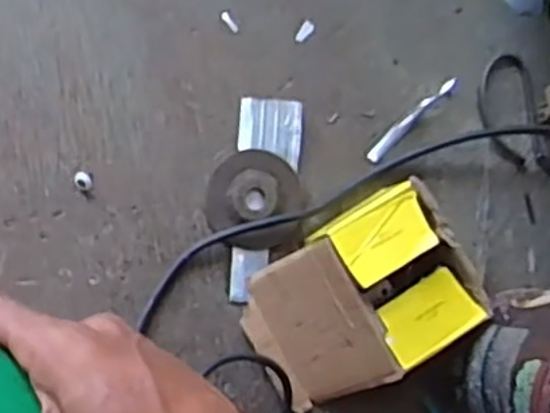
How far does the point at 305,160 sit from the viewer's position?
0.633 m

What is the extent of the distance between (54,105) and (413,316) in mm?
306

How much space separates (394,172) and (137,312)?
0.755 ft

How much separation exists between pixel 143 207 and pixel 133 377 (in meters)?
0.314

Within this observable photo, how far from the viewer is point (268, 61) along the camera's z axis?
2.087 ft

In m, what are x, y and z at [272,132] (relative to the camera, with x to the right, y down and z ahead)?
(-0.004, -0.054, 0.629)

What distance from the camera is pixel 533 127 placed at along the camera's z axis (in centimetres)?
67.7

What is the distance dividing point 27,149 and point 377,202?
0.851 ft

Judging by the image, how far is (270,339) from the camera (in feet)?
2.000

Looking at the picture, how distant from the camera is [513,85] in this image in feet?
2.237

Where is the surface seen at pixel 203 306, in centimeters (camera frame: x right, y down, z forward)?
(-5.5, 7.6, 60.8)

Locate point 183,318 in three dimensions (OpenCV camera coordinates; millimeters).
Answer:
(-70, 85, 604)

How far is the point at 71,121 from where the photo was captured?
59.7 centimetres

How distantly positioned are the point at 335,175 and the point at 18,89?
24.7cm

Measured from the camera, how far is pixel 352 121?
650 mm

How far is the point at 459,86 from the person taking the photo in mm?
666

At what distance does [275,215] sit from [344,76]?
12.4 cm

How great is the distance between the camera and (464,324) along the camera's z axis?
24.06 inches
